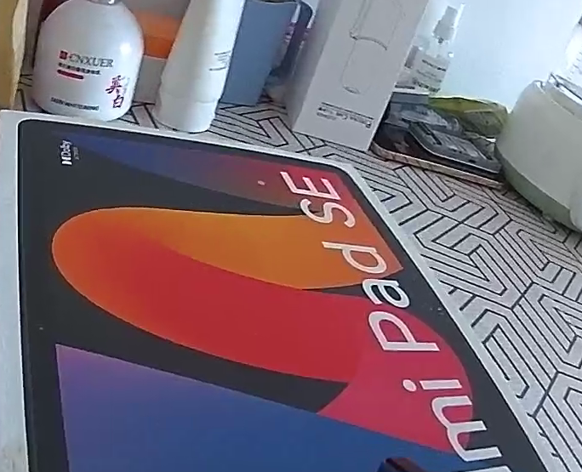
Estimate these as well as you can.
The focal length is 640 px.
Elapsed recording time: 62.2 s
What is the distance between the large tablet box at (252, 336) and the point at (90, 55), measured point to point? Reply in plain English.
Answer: Somewhere around 0.310 m.
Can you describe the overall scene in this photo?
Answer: A large box with colourful curved shapes and white lettering fills the foreground, resting on a surface with a black and white geometric pattern. Behind it are a rounded white bottle, a white tube, a blue container and a tall white carton. Some flat dark items and a pale rounded object sit to the right.
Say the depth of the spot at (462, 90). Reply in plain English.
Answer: 0.735 m from the camera.
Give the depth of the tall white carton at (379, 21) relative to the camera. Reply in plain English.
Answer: Somewhere near 0.513 m.
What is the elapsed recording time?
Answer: 62.2 s
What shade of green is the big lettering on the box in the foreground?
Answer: It isn't green; it's white.
